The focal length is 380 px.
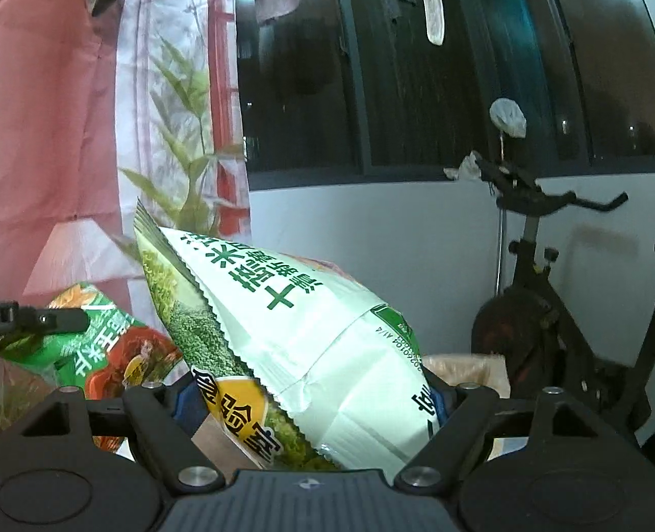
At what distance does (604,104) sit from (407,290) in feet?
3.797

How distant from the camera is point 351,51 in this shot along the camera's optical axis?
1459 millimetres

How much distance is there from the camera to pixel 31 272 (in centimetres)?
50.1

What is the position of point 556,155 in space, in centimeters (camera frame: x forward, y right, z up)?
(145.8, 105.1, 50.5)

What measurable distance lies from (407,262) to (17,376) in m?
1.354

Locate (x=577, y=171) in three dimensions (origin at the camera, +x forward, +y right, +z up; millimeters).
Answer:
(1318, 1060, 401)

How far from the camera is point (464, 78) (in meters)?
1.689

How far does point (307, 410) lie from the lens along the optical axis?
85mm

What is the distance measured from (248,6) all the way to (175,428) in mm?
1593

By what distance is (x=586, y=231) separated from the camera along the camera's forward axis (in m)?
1.212

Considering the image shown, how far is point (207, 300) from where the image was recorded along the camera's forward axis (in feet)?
0.310

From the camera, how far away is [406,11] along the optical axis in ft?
3.548

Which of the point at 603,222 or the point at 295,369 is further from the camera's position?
the point at 603,222

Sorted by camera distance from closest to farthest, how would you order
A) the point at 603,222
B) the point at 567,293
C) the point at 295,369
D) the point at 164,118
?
the point at 295,369, the point at 164,118, the point at 603,222, the point at 567,293

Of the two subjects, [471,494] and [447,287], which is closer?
[471,494]

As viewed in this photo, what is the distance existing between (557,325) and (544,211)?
43.1cm

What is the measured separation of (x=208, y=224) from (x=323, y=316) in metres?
0.829

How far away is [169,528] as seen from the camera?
0.040 metres

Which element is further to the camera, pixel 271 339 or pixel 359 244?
pixel 359 244

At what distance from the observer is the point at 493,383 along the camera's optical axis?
0.340 metres

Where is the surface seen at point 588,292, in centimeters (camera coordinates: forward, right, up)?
(122.5, 101.9, -9.7)

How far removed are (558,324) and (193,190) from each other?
1186mm

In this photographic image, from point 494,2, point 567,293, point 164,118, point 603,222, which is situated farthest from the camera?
point 494,2
